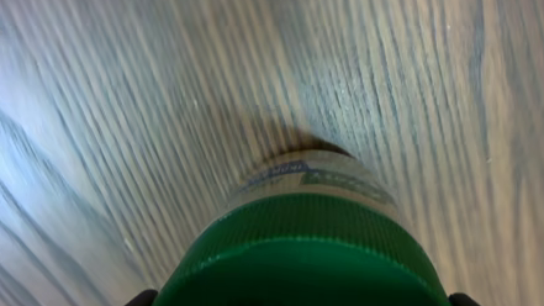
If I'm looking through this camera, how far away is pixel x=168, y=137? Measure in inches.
5.9

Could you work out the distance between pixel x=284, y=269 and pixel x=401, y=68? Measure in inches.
4.2

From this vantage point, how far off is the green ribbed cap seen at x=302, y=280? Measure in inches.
2.7

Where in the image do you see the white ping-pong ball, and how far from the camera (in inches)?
No white ping-pong ball in view.

